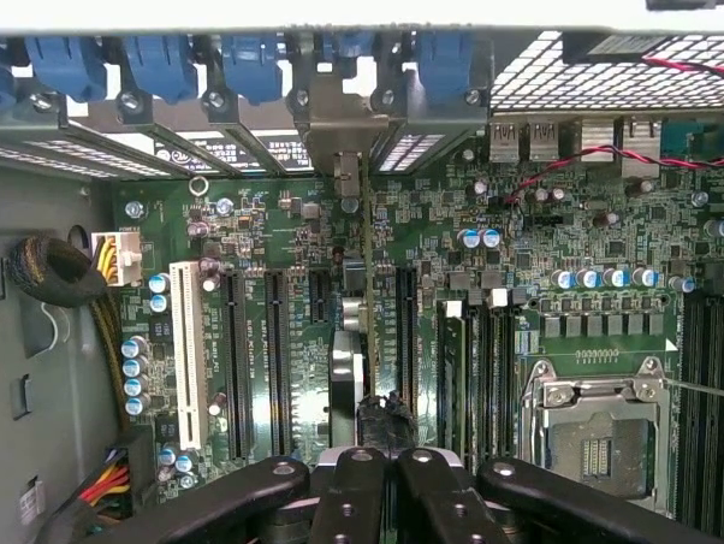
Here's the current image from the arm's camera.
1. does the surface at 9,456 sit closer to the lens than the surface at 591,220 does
yes
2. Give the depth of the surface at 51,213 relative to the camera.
~183 millimetres
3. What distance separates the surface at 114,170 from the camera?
~183 millimetres
